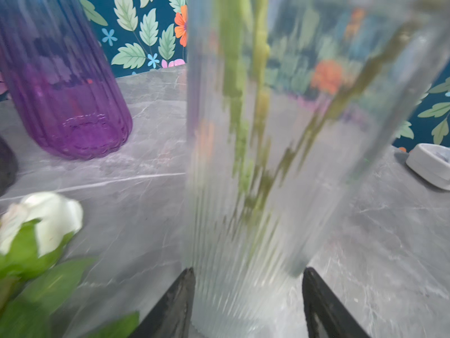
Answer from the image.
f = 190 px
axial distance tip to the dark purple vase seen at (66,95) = 15 centimetres.
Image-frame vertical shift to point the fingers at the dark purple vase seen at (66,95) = Up.
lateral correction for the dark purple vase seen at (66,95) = Left.
